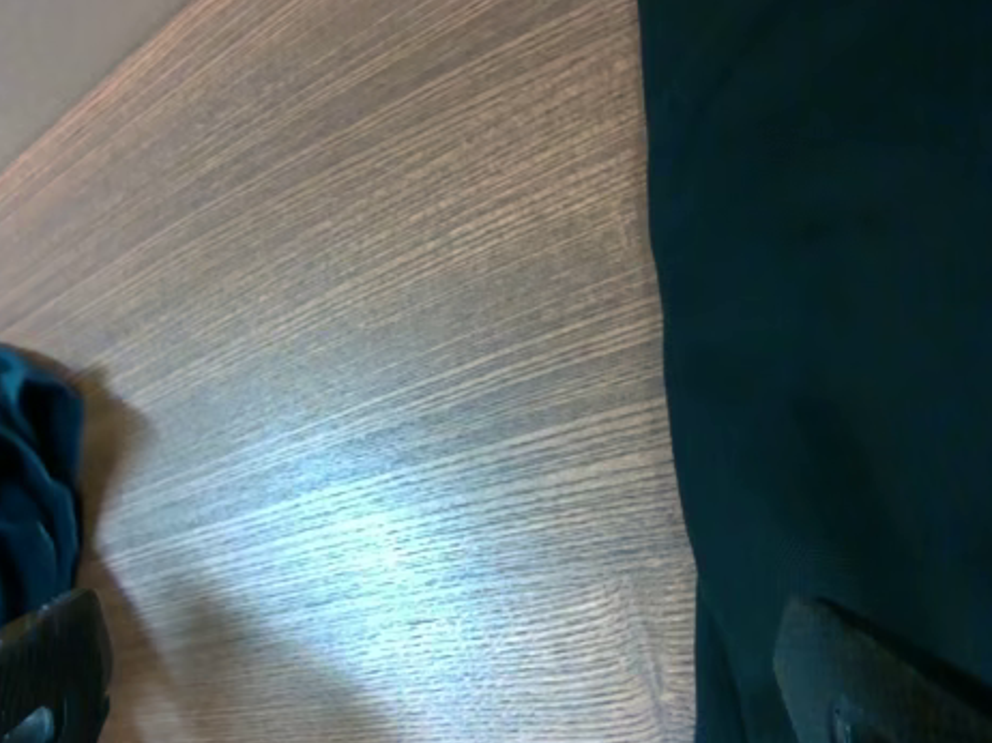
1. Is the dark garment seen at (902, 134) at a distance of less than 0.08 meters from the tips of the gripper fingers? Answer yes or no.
No
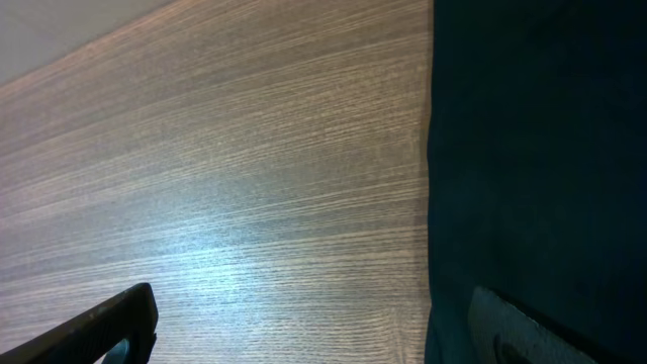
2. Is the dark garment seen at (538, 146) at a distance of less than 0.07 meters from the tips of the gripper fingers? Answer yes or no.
No
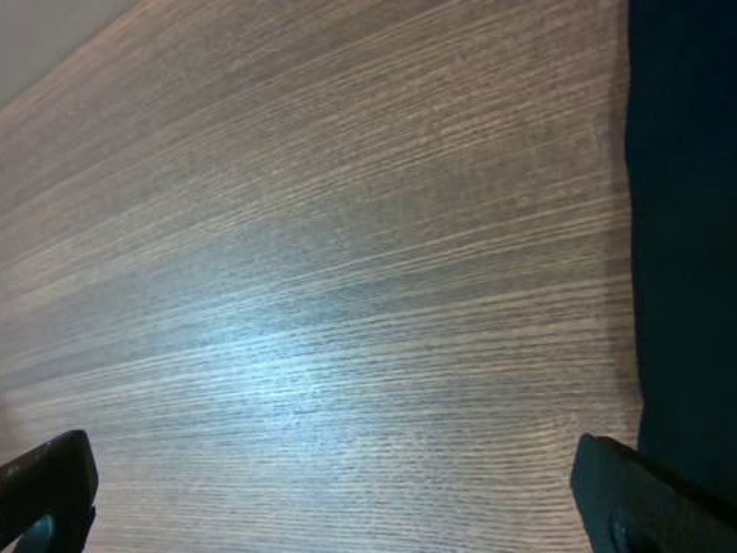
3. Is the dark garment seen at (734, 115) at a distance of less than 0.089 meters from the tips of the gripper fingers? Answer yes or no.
No
